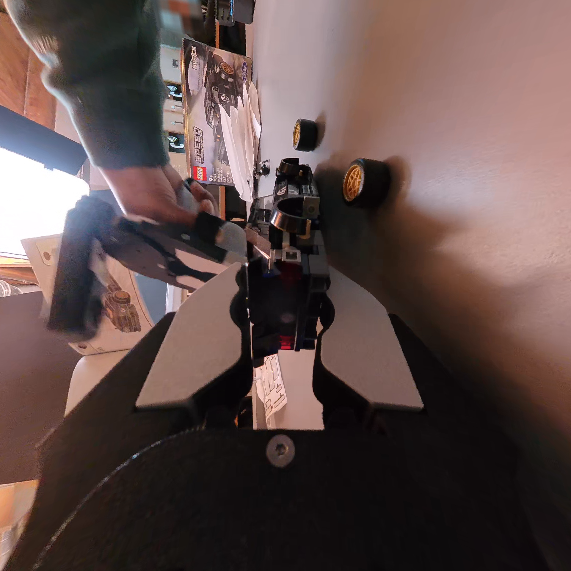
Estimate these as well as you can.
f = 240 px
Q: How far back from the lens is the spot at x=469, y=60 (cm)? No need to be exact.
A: The depth of the spot at x=469, y=60 is 8 cm.
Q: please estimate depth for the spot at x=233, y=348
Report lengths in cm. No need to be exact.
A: The distance from the camera to the spot at x=233, y=348 is 8 cm.
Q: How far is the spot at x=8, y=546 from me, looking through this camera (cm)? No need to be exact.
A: The z-distance from the camera to the spot at x=8, y=546 is 234 cm.
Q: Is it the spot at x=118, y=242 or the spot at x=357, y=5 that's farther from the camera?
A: In terms of distance to the camera, between the spot at x=118, y=242 and the spot at x=357, y=5 the larger belongs to the spot at x=118, y=242.
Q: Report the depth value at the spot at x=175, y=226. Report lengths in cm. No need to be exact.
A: In camera coordinates, the spot at x=175, y=226 has a depth of 20 cm.
